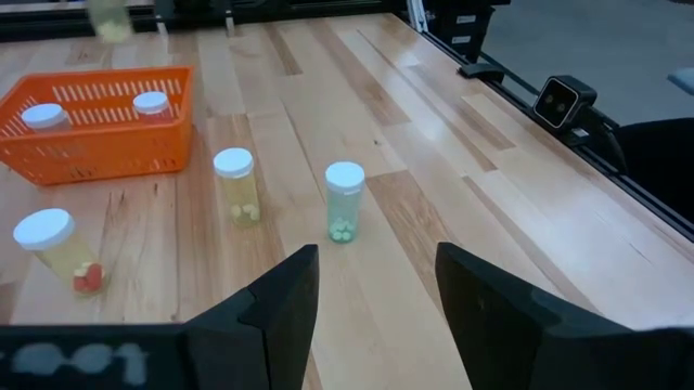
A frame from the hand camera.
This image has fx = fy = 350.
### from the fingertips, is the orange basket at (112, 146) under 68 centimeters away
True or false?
True.

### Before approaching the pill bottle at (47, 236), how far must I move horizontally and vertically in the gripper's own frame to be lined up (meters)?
It's 0.177 meters left and 0.030 meters down.

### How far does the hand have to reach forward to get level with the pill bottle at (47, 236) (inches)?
Estimated 3.0 inches.

